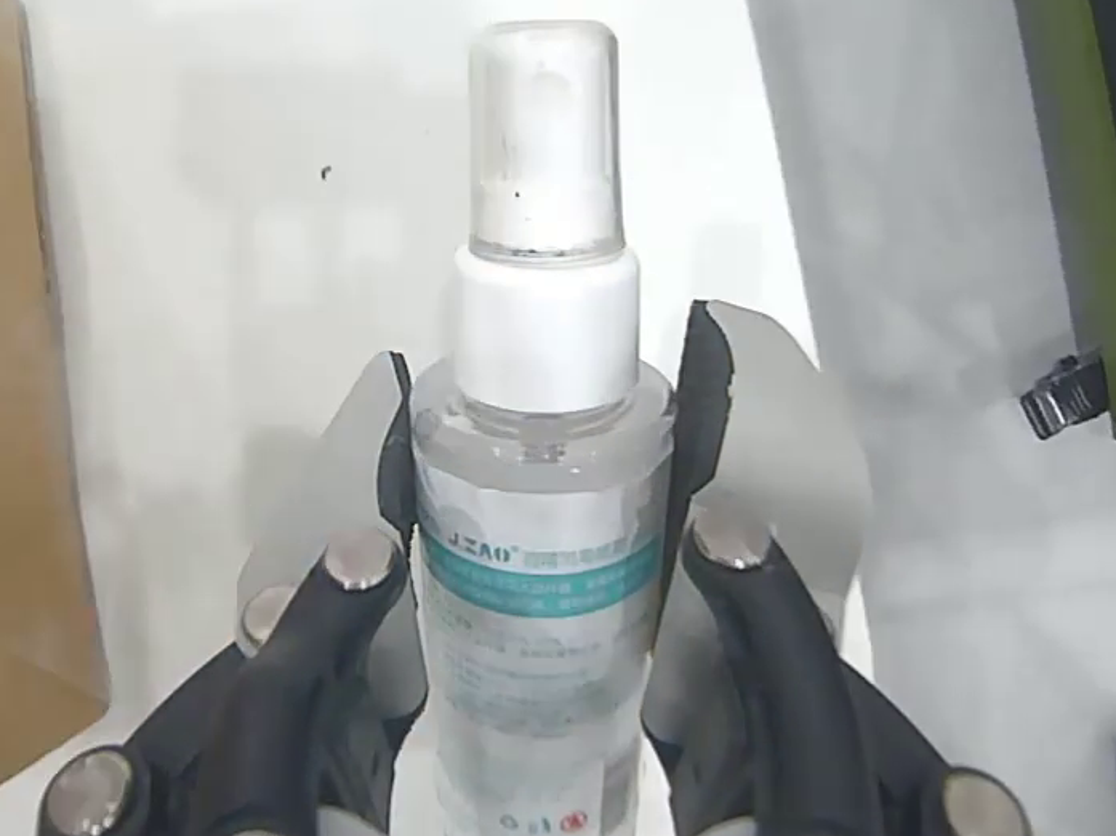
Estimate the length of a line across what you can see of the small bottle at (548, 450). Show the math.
True size ≈ 3.5 cm
Opposite edges: (415, 450), (670, 450)
Apparent size = 670 - 415 = 255 px
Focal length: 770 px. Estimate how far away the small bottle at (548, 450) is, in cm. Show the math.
Depth = focal length * true size / apparent size = 770 * 3.5 / 255 = 10.6 cm
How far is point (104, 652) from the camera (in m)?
0.243
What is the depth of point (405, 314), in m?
0.225
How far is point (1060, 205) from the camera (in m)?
0.761
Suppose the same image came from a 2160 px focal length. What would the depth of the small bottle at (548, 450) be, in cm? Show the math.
Depth = focal length * true size / apparent size = 2160 * 3.5 / 255 = 29.6 cm
